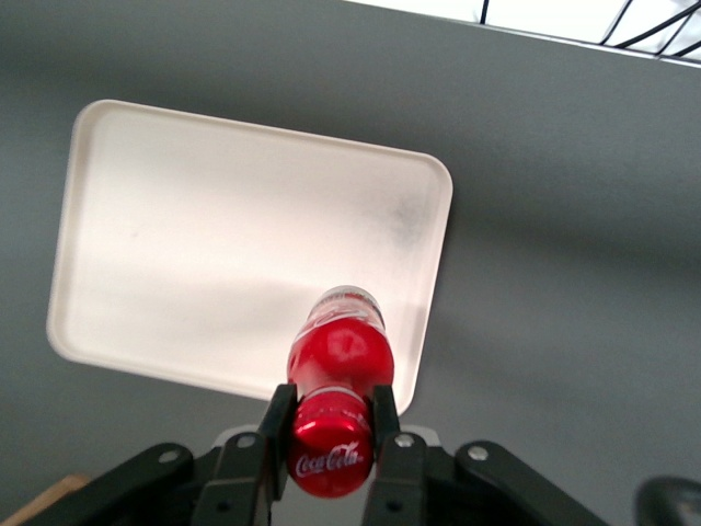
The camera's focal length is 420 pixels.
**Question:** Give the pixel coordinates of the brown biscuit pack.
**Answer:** There isn't a brown biscuit pack in this view.

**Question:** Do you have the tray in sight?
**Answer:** Yes.

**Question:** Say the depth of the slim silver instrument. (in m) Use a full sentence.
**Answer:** I don't see the slim silver instrument anywhere in the frame.

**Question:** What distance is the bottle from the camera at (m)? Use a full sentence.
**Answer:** The bottle appears at a camera distance of 0.159 m.

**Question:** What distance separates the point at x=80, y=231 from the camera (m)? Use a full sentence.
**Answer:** In camera coordinates, the point at x=80, y=231 has a depth of 0.428 m.

